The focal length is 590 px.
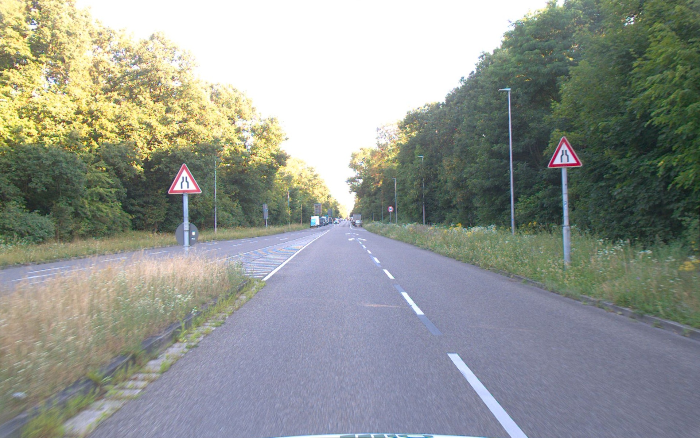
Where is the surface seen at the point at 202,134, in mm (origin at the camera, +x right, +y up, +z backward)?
(-14381, 7214, -55215)

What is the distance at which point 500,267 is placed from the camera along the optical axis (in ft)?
60.4

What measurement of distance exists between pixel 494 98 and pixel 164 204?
35.3 m

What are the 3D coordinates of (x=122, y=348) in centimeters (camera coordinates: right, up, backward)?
(-249, -136, -630)

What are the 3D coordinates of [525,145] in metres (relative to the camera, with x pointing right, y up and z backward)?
(10.03, 3.94, -34.67)

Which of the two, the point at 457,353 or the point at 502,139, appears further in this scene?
the point at 502,139

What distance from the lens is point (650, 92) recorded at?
17471mm

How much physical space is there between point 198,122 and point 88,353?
53.9 m

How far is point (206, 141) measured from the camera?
57709 millimetres

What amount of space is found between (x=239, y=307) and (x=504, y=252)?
1093 centimetres

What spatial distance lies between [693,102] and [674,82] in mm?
1316

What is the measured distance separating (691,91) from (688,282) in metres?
6.86

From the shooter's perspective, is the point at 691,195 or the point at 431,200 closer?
the point at 691,195

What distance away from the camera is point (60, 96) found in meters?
44.1

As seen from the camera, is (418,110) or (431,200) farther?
(418,110)

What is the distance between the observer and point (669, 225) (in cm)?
1927

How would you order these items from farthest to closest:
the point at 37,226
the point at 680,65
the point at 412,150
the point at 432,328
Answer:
the point at 412,150 > the point at 37,226 > the point at 680,65 > the point at 432,328

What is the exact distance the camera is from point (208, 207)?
221 feet

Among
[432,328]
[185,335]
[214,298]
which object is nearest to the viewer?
[185,335]

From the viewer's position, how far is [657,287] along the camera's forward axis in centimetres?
954

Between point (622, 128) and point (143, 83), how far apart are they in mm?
46880

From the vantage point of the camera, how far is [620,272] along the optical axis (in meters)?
12.6

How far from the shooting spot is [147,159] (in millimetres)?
57402
